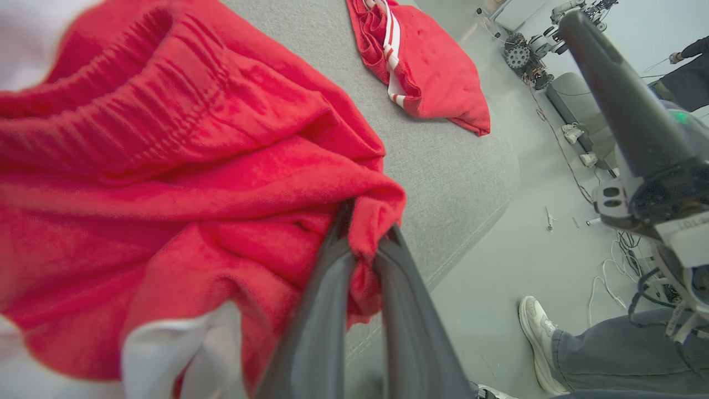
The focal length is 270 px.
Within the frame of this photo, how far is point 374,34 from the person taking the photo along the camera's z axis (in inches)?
8.99

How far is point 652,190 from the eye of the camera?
104 mm

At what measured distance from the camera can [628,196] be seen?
0.11 metres

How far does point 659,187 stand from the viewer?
10.3 cm

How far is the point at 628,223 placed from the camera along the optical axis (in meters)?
0.12

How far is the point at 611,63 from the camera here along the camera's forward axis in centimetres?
9.7

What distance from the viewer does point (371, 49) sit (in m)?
0.22

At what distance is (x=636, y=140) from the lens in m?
0.10

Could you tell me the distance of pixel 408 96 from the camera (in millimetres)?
221
